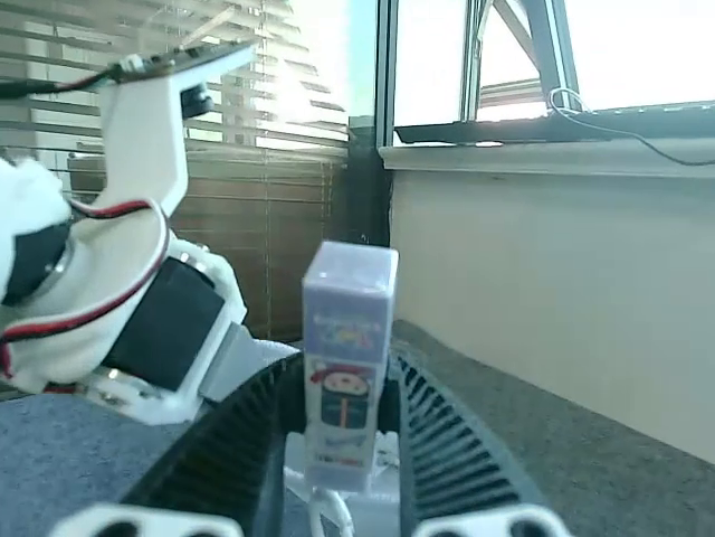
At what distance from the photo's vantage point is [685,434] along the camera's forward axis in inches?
16.85

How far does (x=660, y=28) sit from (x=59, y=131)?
2.426ft

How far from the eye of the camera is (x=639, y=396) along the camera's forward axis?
1.501 feet

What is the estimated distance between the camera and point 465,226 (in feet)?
1.99

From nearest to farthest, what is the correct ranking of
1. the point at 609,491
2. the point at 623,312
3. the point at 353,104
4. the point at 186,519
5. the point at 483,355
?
the point at 186,519 < the point at 609,491 < the point at 623,312 < the point at 483,355 < the point at 353,104

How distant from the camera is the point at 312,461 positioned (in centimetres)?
12.6

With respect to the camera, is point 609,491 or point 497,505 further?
point 609,491

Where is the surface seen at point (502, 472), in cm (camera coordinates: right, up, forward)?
(2.3, -3.5, 8.6)

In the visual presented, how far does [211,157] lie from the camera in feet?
2.01

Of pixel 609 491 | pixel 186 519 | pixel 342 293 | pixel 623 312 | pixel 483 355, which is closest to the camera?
pixel 186 519

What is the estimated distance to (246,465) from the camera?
0.290 feet

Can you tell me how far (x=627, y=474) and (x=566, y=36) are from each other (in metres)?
0.64

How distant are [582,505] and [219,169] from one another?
1.688ft

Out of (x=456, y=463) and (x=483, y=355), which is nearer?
(x=456, y=463)

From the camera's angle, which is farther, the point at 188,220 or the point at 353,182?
the point at 353,182

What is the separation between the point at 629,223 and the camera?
44.3 centimetres

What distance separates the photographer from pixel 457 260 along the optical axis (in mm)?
625

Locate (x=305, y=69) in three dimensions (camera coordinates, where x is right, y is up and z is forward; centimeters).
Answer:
(-8.4, 25.9, 65.9)

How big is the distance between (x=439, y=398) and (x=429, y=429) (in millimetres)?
10

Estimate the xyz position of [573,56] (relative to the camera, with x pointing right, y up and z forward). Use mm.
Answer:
(308, 321, 765)

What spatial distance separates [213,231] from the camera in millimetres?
627

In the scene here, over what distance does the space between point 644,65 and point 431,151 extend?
13.40 inches

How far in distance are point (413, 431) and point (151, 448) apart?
40.0cm
